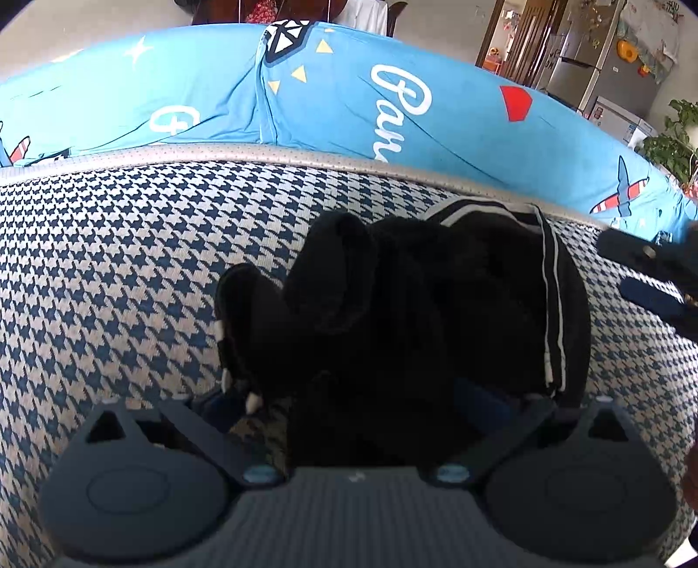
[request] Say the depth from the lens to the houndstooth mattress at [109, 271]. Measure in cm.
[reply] 22.2 cm
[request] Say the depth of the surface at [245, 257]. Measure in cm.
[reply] 26.0 cm
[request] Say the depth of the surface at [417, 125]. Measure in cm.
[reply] 37.8 cm
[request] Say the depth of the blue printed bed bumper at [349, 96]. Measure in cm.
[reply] 35.0 cm
